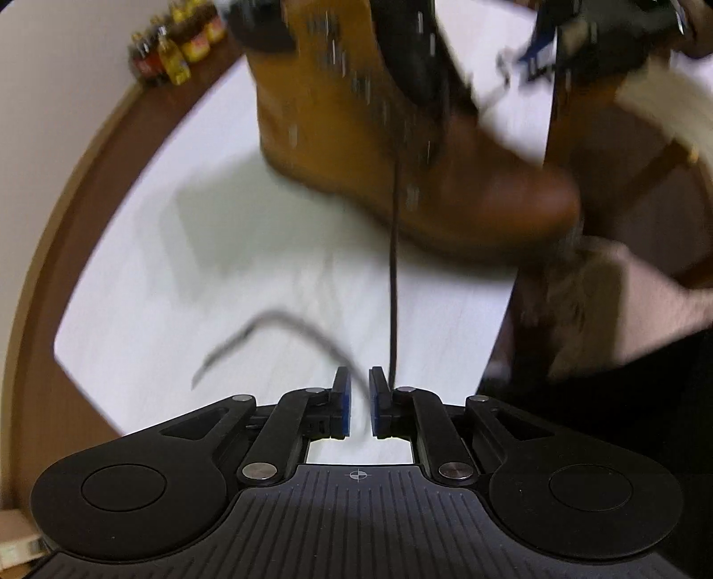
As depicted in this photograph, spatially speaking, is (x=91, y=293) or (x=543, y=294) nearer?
(x=91, y=293)

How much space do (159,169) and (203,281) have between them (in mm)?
156

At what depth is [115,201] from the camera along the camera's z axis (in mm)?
1086

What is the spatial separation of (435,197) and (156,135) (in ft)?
4.895

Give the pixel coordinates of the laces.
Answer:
(392, 276)

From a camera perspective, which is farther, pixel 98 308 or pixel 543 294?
pixel 543 294

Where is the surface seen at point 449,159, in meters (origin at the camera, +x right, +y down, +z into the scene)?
(0.057, -0.085, 0.193)

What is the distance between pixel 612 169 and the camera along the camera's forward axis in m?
1.053

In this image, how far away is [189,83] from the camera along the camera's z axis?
4.074 feet

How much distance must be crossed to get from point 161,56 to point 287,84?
1.645 meters

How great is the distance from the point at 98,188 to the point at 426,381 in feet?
5.244

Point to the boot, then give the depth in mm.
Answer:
[401, 133], 177 mm

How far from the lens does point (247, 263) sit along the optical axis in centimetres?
26.1

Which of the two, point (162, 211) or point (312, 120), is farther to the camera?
point (162, 211)

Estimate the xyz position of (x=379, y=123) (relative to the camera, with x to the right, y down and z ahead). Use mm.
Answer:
(12, -97, 172)

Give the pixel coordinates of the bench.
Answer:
(214,250)

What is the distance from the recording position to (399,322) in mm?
249

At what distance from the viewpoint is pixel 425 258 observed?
0.259 m

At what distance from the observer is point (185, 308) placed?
0.251m

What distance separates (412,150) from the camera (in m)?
0.187
